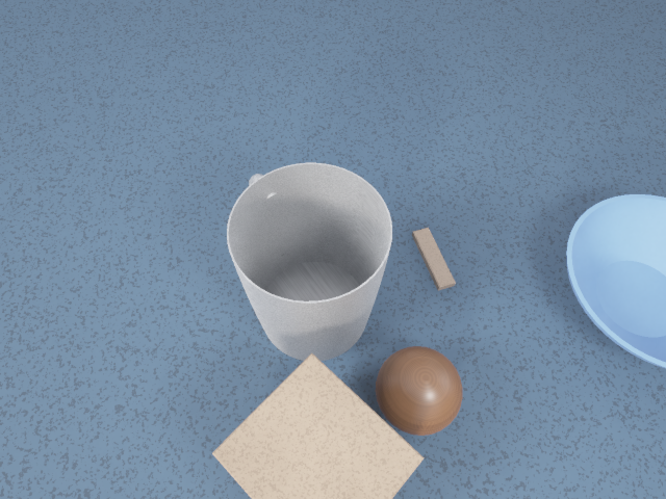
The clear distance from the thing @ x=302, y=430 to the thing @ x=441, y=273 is 12.4 cm.
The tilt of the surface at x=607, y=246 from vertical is 50 degrees.
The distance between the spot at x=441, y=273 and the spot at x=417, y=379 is 11.5 cm.
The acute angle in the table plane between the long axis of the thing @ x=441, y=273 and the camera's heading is 19 degrees.
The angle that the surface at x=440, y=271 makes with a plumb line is 89 degrees.
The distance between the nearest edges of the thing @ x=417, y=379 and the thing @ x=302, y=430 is 1.5 cm.
